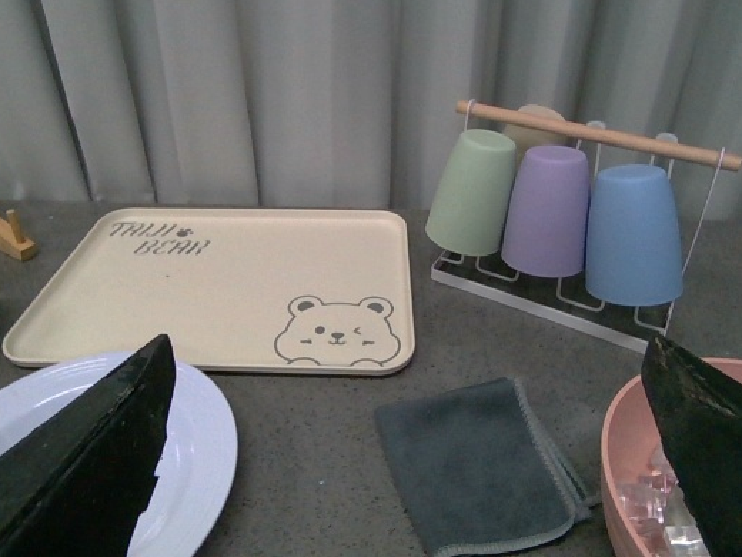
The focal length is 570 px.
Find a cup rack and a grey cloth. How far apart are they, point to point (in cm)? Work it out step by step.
Cup rack: pixel (635, 140), depth ≈ 50.4 cm
Grey cloth: pixel (478, 464), depth ≈ 40.6 cm
Offset across the image ≈ 29.5 cm
Depth offset = 50.4 - 40.6 = 9.8 cm
Straight-line distance = √(offset across the image² + depth offset²) = √(29.5² + 9.8²) = 31.1 cm
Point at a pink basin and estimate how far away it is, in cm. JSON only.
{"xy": [649, 486], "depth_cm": 36.0}
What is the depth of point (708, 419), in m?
0.08
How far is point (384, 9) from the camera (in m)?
0.63
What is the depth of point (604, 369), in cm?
49.8
